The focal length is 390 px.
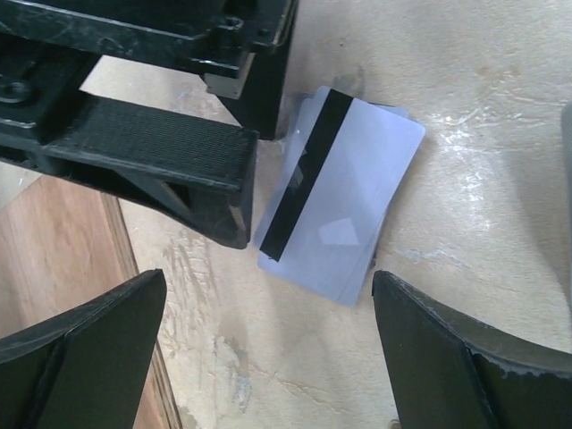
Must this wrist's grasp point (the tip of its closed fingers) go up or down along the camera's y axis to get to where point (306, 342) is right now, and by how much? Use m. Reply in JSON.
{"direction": "down", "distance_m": 0.043}

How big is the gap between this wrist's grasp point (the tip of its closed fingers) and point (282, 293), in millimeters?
67

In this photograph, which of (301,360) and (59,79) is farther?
(301,360)

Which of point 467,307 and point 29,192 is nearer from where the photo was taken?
point 467,307

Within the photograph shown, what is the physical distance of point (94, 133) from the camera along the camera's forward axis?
102 millimetres

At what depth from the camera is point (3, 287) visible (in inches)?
13.56

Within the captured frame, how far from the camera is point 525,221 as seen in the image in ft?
0.506

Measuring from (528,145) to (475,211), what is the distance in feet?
0.108

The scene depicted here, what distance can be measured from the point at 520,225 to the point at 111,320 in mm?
154

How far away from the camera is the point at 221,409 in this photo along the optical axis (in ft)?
0.773

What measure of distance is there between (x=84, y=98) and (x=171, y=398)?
8.46 inches

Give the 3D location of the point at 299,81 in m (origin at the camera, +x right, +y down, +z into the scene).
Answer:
(0.007, -0.071, 0.205)

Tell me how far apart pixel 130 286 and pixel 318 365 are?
0.119 meters

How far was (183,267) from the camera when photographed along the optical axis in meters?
0.249

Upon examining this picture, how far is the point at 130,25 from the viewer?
0.089m

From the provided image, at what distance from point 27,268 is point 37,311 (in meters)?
0.038

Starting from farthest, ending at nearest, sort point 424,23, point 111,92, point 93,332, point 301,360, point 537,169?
point 111,92
point 301,360
point 424,23
point 537,169
point 93,332

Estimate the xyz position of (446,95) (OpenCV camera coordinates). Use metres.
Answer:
(0.071, -0.052, 0.168)

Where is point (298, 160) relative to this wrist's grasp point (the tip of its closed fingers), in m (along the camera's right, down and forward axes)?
(0.013, -0.051, 0.036)

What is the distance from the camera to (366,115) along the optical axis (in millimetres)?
167

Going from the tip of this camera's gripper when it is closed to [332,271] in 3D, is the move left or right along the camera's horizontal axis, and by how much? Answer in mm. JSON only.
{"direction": "right", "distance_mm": 29}

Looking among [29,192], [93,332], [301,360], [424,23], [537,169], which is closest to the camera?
[93,332]

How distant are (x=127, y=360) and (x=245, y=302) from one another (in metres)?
0.116

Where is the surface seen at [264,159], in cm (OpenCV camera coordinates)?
(-1.2, -3.1, 21.6)

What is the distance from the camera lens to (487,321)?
161mm

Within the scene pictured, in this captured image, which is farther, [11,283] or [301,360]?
[11,283]

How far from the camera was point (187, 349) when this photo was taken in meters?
0.249
